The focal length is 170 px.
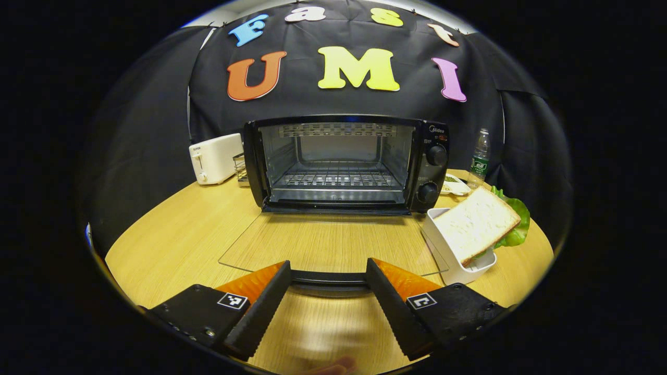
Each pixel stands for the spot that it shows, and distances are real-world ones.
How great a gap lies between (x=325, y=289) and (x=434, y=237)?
0.162 m

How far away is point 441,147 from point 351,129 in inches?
5.43

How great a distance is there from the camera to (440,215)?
229 mm

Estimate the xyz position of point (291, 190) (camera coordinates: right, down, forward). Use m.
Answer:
(-0.074, -0.002, 0.302)

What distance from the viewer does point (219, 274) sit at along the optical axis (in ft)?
0.520

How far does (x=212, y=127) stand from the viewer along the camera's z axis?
0.619 metres

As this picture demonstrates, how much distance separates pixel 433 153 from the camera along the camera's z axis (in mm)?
204

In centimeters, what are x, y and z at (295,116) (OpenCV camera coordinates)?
(-5.1, -11.9, 21.0)

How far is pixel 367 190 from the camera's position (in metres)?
0.290

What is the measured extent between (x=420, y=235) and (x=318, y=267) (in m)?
0.164

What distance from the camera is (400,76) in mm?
500

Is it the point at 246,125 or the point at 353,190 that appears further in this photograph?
the point at 353,190

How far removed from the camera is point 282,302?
0.443 feet

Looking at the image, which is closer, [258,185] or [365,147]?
[258,185]

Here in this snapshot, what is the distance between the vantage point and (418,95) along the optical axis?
20.58 inches

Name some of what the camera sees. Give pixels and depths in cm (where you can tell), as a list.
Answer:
- white box (455, 265): 13.1 cm
- small wire rack (239, 172)
- white toaster (213, 156): 40.7 cm
- dark door handle (328, 278): 13.8 cm
- small dish (453, 185): 36.9 cm
- water bottle (479, 156)

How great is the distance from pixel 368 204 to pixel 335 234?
0.080m

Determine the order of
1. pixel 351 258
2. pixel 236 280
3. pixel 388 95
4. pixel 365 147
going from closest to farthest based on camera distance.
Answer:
pixel 236 280
pixel 351 258
pixel 365 147
pixel 388 95
